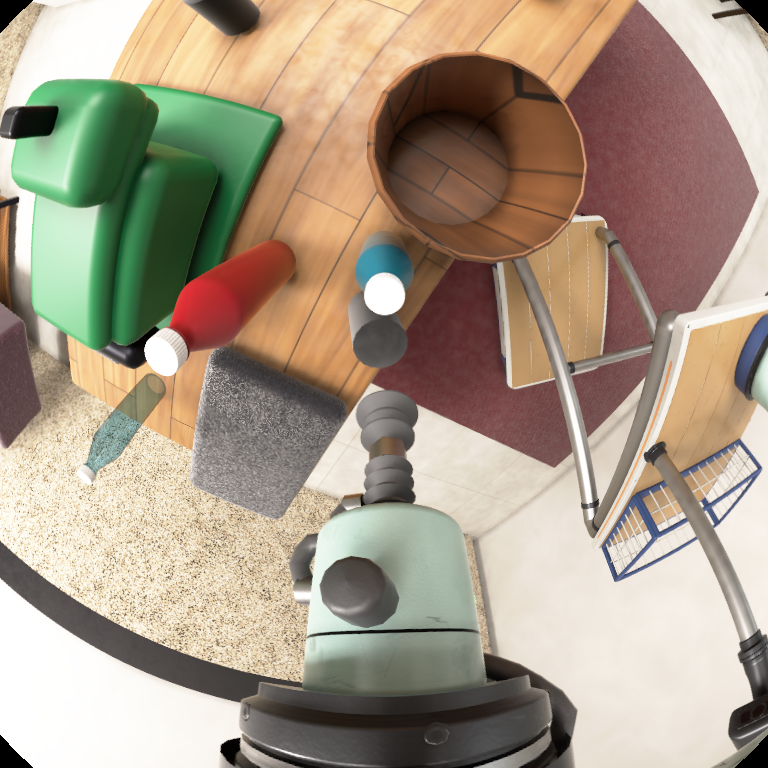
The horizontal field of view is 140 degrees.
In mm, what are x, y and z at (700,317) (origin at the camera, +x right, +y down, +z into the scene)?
(444, -93, 271)

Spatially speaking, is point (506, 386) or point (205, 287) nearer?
point (205, 287)

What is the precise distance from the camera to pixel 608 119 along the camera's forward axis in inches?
29.02

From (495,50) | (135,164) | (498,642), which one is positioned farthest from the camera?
(498,642)

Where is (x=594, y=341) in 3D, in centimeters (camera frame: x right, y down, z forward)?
(96.3, -19.4, 120.3)

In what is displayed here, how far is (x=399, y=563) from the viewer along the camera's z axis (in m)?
0.055

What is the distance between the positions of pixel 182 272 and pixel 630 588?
224.1 cm

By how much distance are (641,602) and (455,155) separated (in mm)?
2080

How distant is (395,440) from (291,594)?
1766mm

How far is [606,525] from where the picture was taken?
579mm

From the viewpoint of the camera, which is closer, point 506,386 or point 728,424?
point 728,424

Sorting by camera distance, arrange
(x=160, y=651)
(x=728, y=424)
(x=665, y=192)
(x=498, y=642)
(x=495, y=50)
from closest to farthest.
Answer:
(x=495, y=50)
(x=728, y=424)
(x=160, y=651)
(x=665, y=192)
(x=498, y=642)

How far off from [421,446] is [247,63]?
5.827 feet

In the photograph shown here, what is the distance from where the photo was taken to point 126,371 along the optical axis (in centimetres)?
55.1

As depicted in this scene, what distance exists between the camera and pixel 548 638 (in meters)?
1.346

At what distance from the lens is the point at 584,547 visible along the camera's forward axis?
60.04 inches

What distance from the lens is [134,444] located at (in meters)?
1.461

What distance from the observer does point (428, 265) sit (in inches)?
17.73

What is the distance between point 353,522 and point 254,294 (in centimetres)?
28.9

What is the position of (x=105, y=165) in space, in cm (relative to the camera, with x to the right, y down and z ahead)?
(-24.6, -19.3, 14.8)

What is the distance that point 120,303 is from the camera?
0.278 metres

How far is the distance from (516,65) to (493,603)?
274.2cm

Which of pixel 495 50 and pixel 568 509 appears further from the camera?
pixel 568 509
